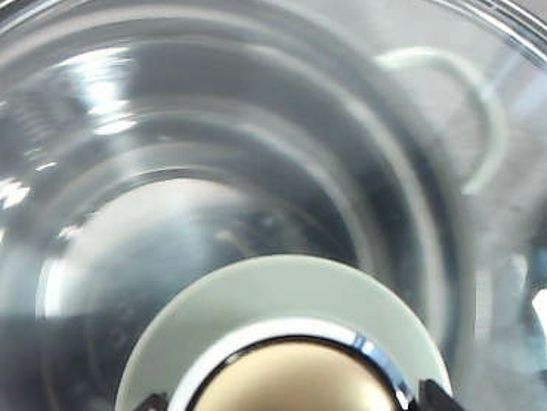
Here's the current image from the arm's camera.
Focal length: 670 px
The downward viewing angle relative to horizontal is 78 degrees.
